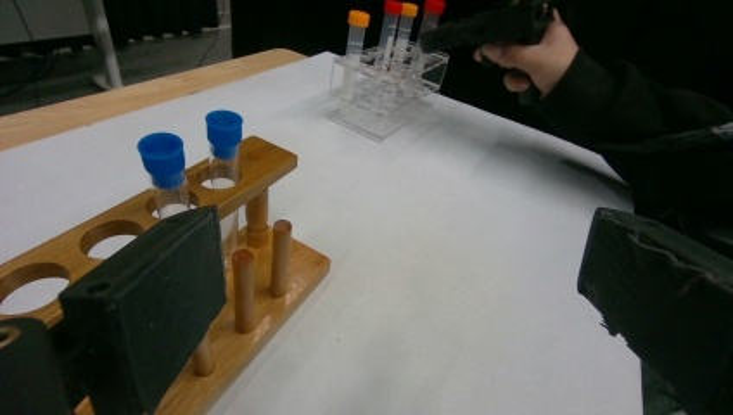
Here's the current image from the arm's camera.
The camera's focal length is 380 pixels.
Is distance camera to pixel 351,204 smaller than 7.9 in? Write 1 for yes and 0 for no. 0
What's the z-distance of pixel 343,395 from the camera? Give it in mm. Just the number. 205
